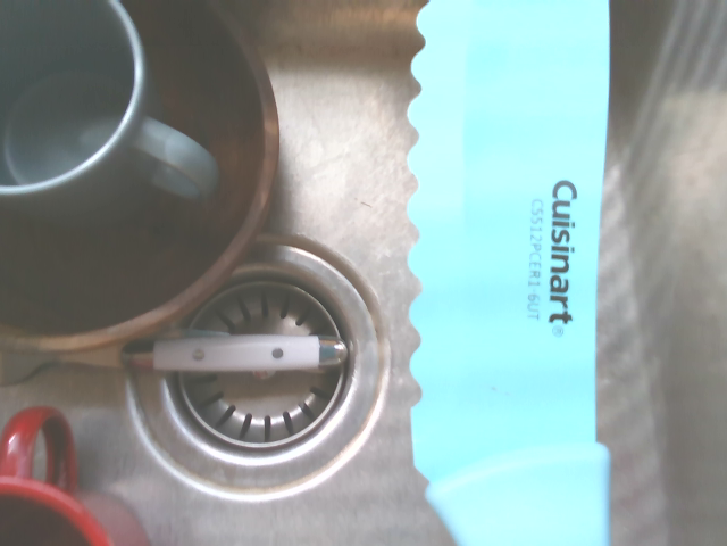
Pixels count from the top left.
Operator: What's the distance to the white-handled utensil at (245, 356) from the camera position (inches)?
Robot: 12.1 in
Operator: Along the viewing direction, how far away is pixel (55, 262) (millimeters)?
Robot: 317 mm
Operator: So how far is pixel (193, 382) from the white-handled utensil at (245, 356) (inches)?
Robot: 1.2 in
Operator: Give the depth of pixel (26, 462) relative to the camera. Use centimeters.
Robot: 25.4 cm
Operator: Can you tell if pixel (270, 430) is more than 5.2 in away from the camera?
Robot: yep
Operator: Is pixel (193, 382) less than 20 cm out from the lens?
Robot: nope
